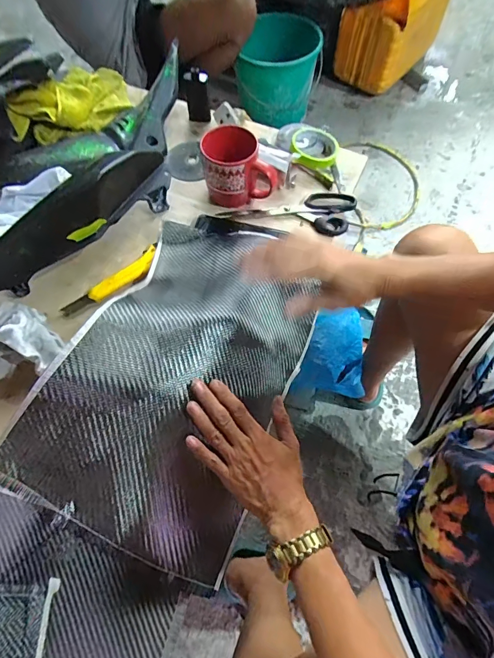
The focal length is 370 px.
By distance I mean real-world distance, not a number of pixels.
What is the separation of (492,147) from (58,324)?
1.336 metres

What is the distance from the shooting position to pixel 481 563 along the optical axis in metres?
0.324

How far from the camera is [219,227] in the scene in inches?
24.16

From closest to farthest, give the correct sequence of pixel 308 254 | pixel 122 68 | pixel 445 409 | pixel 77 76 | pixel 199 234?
pixel 308 254 → pixel 445 409 → pixel 199 234 → pixel 77 76 → pixel 122 68

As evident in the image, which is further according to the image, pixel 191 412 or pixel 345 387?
pixel 345 387

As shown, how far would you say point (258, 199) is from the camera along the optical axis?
63.9cm

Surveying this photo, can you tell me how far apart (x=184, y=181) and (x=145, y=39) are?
25.82 inches

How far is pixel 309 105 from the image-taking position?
4.212 feet

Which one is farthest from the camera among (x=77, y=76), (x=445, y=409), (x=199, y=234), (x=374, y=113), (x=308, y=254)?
(x=374, y=113)

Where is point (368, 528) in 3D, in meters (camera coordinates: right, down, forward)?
(0.254, 0.417, 0.767)

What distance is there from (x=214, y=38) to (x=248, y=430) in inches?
45.16

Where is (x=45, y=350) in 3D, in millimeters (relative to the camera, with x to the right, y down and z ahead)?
(-284, 31, 516)

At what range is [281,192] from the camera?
652mm

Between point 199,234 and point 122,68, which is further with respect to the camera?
point 122,68

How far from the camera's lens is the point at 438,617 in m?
0.412

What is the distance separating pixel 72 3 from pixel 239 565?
56.78 inches

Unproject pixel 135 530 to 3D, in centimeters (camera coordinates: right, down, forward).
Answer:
(-11.9, 21.7, 39.3)

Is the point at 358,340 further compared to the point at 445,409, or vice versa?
the point at 358,340

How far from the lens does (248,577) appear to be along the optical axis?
67.7 centimetres

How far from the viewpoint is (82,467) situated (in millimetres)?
378

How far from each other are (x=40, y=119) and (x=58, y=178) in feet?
0.493

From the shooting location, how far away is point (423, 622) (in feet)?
1.338

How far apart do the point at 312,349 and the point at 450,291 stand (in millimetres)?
351
